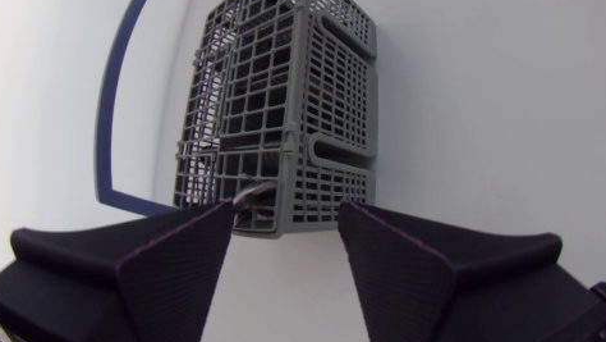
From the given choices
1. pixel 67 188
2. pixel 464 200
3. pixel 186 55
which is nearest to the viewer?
pixel 464 200

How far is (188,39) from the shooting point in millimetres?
609

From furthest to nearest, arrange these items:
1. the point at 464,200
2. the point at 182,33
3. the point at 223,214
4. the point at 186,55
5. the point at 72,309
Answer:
1. the point at 182,33
2. the point at 186,55
3. the point at 464,200
4. the point at 223,214
5. the point at 72,309

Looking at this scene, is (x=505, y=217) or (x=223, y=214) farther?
(x=505, y=217)

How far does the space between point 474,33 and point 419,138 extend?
10.9 centimetres

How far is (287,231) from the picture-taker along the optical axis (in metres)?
0.17

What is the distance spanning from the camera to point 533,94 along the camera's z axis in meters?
0.17

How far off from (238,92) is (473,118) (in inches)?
7.51

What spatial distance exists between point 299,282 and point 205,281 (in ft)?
0.77

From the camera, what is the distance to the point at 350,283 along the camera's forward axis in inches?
10.18

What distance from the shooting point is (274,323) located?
0.31 metres

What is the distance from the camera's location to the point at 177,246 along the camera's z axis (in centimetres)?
6.2

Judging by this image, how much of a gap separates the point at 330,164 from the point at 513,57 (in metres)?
0.18

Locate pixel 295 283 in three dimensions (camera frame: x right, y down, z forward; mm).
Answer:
(-6, 123, 300)

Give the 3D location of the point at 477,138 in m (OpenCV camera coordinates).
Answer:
(0.139, -0.021, 0.200)

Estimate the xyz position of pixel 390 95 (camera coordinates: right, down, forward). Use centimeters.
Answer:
(8.3, -6.9, 25.7)

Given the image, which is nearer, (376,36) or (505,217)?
(505,217)

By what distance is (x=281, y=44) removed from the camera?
0.623 ft

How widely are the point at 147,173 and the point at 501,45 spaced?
681 millimetres

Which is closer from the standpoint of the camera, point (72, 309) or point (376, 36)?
point (72, 309)

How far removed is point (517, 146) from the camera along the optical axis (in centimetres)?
17.7

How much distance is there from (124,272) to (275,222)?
0.420 ft

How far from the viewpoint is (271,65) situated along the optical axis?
18.7cm
